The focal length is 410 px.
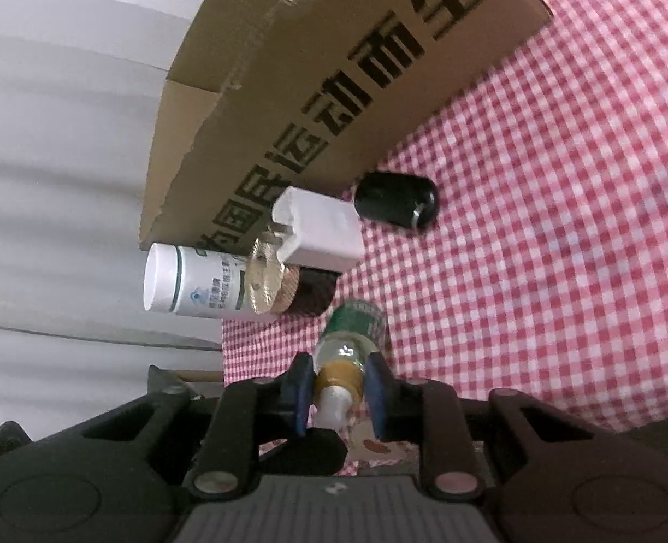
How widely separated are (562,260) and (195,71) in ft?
1.319

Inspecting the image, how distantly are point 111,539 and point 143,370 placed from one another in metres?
1.195

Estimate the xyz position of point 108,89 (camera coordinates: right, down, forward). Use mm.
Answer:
(-805, -648, 1188)

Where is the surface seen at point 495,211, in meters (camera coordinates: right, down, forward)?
(0.075, -0.028, 0.177)

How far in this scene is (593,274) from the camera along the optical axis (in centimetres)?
13.6

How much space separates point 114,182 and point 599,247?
1371mm

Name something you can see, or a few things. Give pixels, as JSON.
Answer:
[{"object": "small green-labelled bottle", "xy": [351, 335]}]

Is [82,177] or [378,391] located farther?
[82,177]

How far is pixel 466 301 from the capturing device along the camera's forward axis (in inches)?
7.36

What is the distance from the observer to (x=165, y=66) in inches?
54.31

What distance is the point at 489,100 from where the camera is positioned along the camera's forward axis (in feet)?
0.606

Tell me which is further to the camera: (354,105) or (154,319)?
(154,319)

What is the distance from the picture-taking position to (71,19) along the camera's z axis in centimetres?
104.2

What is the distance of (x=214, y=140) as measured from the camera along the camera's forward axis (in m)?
0.205

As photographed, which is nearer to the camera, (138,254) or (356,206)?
(356,206)

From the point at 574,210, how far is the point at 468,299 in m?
0.066

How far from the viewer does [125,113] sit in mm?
1216

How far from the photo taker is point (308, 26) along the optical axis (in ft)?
0.492
